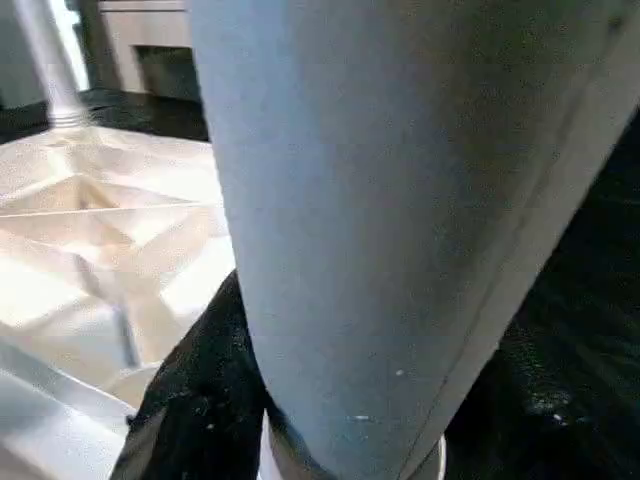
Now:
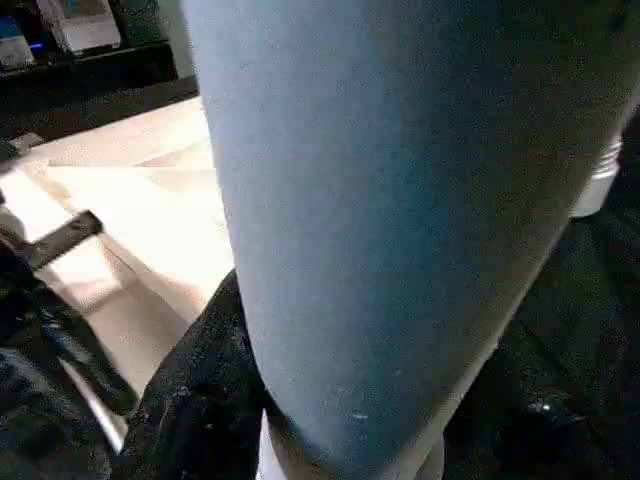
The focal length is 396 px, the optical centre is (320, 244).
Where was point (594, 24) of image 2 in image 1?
on the gripper
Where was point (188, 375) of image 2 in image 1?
on the gripper
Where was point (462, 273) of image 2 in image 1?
on the gripper
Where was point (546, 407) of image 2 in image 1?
on the gripper
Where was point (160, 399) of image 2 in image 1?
on the gripper
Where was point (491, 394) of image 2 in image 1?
on the gripper
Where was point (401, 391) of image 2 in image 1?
on the gripper
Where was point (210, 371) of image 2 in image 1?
on the gripper
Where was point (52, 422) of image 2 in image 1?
out of view
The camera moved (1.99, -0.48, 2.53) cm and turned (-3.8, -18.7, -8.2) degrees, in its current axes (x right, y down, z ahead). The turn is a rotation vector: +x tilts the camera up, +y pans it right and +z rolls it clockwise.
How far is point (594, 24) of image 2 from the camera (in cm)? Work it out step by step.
Same point in image 1: it moves with the camera, so can't triangulate
Estimated depth ≈ 3.2 cm
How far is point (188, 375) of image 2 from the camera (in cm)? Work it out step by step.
Same point in image 1: it moves with the camera, so can't triangulate
Estimated depth ≈ 6.5 cm
